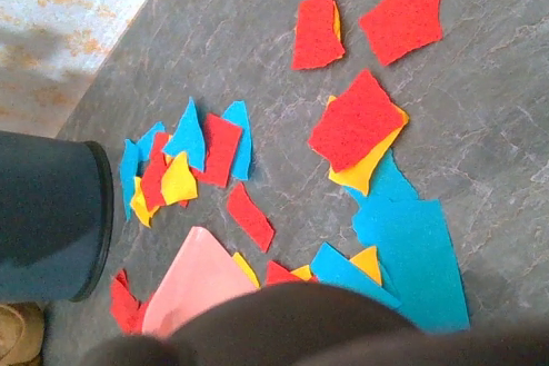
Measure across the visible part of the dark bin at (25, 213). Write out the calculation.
Physical size ≈ 20.8 cm
Edges: (36, 137), (36, 300)
Size in pixels = 300 − 137 = 163 px
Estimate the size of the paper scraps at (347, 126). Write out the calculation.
Physical size ≈ 6.5 cm
Edges: (318, 152), (387, 94)
Size in pixels = √((387 − 318)² + (152 − 94)²) = 90 px
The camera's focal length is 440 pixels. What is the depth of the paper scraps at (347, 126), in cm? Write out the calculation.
Depth = focal length × physical size / size in pixels = 440 × 6.5 / 90 = 31.8 cm
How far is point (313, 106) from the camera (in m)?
0.33
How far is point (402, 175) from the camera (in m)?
0.27
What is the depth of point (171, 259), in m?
0.45
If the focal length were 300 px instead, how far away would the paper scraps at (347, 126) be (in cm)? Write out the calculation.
Depth = focal length × physical size / size in pixels = 300 × 6.5 / 90 = 21.7 cm
